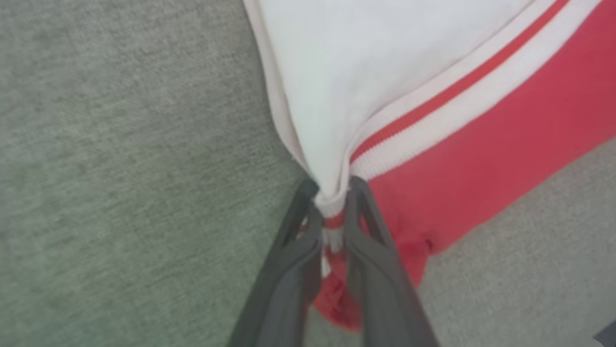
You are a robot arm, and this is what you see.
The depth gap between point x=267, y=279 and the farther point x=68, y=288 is 1 in.
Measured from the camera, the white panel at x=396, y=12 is 4 in away.
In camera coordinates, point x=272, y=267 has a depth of 3 in.
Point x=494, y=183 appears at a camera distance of 4 in.
